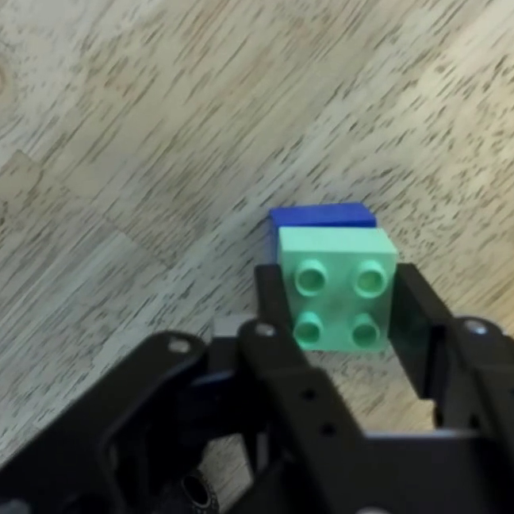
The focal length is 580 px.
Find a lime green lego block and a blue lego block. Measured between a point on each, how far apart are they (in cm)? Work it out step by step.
Lime green lego block: pixel (343, 304), depth ≈ 16.2 cm
Blue lego block: pixel (323, 215), depth ≈ 18.4 cm
Difference across the image ≈ 2.6 cm
Depth difference = 18.4 - 16.2 = 2.2 cm
Distance = √(difference across the image² + depth difference²) = √(2.6² + 2.2²) = 3.4 cm
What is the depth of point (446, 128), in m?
0.186
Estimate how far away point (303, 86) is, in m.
0.180
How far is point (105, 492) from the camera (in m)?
0.084
